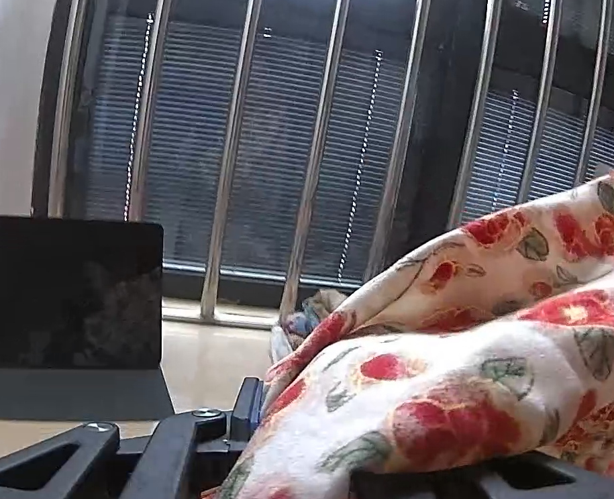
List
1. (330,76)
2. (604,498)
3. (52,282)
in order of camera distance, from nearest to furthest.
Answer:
(604,498)
(52,282)
(330,76)

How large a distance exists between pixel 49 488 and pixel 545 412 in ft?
0.28

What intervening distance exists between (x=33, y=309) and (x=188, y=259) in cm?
30.0

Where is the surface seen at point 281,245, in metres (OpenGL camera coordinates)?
(-0.041, 0.006, -0.812)

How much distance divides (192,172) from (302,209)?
0.585 feet

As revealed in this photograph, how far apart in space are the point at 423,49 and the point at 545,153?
0.996 feet

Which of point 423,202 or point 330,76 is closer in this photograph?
point 330,76

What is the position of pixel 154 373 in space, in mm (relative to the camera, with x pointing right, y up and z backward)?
(-186, -152, -582)

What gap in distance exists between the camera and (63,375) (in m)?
0.53

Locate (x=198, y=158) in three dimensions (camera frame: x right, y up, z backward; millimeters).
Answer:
(-166, 141, -751)

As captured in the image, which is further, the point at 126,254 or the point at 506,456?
the point at 126,254

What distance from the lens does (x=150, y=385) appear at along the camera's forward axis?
1.819 ft

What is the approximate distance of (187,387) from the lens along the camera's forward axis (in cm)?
57.5

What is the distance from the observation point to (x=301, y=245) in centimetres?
78.1

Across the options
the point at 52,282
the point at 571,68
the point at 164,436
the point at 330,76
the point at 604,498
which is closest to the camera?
the point at 604,498

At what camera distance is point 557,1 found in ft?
2.45

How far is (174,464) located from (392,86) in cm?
78.9

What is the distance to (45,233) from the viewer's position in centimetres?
54.8

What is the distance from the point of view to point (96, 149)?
0.74 metres

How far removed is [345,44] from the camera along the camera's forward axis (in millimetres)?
746

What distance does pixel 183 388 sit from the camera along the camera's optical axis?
57.3cm
